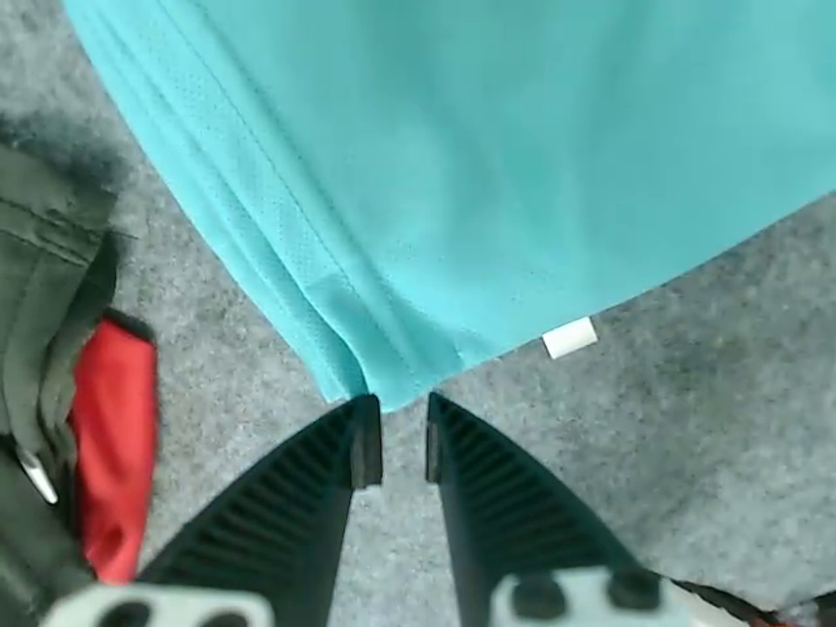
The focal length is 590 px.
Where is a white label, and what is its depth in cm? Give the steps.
Position in the image: (570, 337)
Endpoints: (547, 347), (595, 327)
Apparent size = sqrt((595 - 547)^2 + (347 - 327)^2) = 52 px
Physical size: about 1.4 cm
Distance = focal length * physical size / apparent size = 590 * 1.4 / 52 = 15.9 cm
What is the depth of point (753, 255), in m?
0.16
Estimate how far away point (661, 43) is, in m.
0.14
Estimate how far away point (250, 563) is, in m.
0.09
